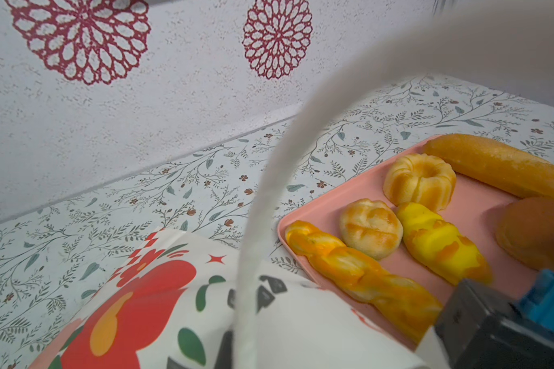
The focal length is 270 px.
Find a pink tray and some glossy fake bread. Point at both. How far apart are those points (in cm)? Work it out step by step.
Pink tray: at (473, 211), depth: about 38.0 cm
Glossy fake bread: at (481, 158), depth: about 39.4 cm
Difference in the image plane: about 7.6 cm
Depth difference = 39.4 - 38.0 = 1.4 cm
Total distance = sqrt(difference in the image plane^2 + depth difference^2) = sqrt(7.6^2 + 1.4^2) = 7.7 cm
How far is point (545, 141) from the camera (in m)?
0.47
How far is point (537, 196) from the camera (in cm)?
34.9
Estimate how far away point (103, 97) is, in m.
0.53
